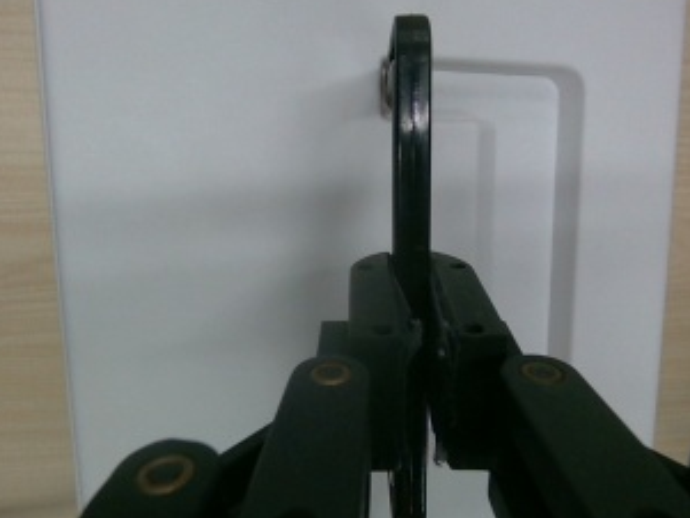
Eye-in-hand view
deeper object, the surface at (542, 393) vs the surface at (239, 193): the surface at (239, 193)
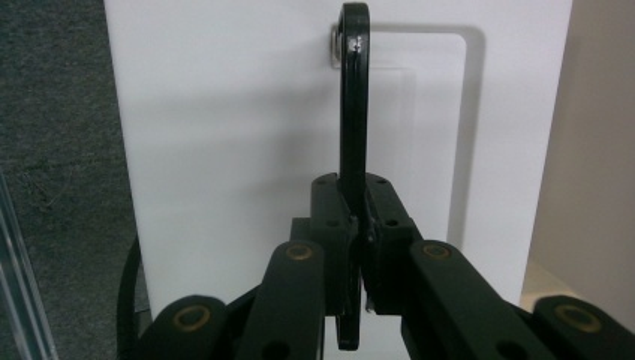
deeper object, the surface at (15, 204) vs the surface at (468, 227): the surface at (15, 204)
